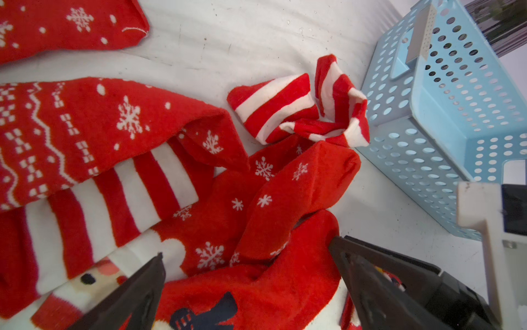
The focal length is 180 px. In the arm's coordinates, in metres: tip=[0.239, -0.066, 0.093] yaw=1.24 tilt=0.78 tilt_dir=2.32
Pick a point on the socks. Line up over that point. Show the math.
Socks: at (221, 206)
Going straight down, the gripper lands at: (227, 243)
Error right in the picture ~ -0.003 m
Error up in the picture ~ 0.028 m
Picture right, in the arm's axes = (cos(yaw), sin(yaw)) = (cos(1.24), sin(1.24)) = (0.325, 0.946)
Picture up, in the arm's axes = (-sin(yaw), cos(yaw)) = (-0.946, 0.325)
Move = error right * picture right + error up * picture up = -0.003 * (0.325, 0.946) + 0.028 * (-0.946, 0.325) = (-0.027, 0.006) m
Goal = tip + move = (0.239, -0.066) + (-0.027, 0.006) = (0.212, -0.060) m
Distance to move = sqrt((-0.027)**2 + 0.006**2) = 0.028 m
Lined up to begin with (within 0.02 m)? 0.028 >= 0.02, so no
